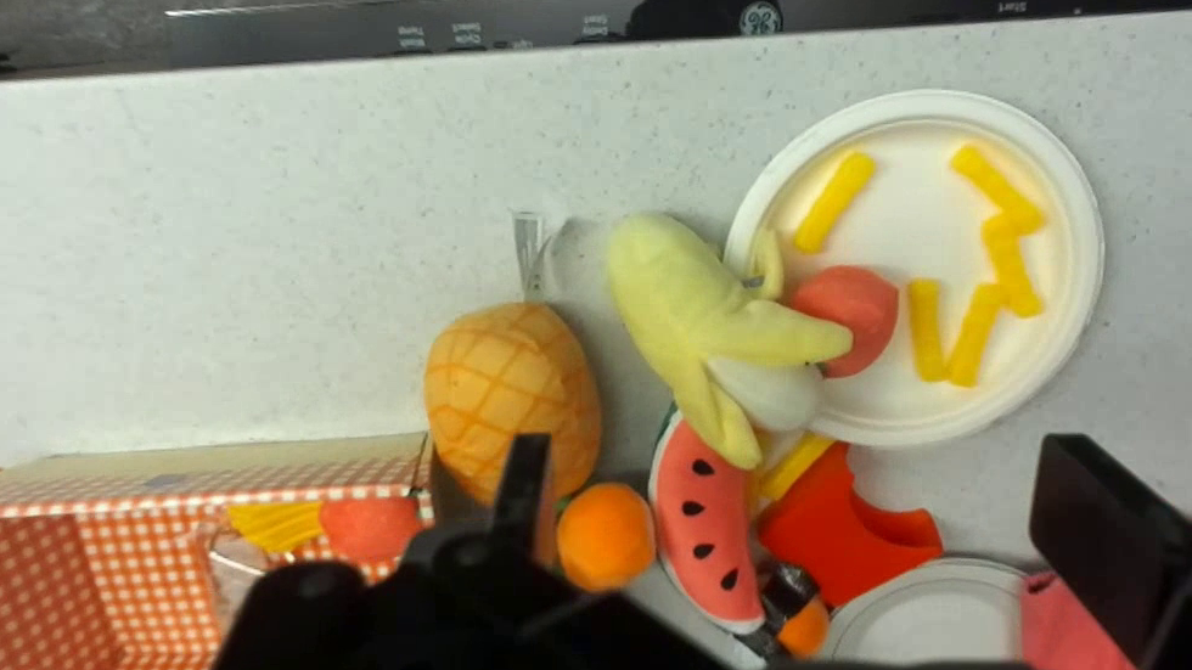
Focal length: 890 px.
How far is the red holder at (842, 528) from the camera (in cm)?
48.4
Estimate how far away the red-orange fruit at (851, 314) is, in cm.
39.4
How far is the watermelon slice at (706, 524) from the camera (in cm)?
45.0
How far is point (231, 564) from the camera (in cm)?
49.3
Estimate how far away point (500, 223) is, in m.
0.44
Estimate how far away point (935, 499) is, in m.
0.49
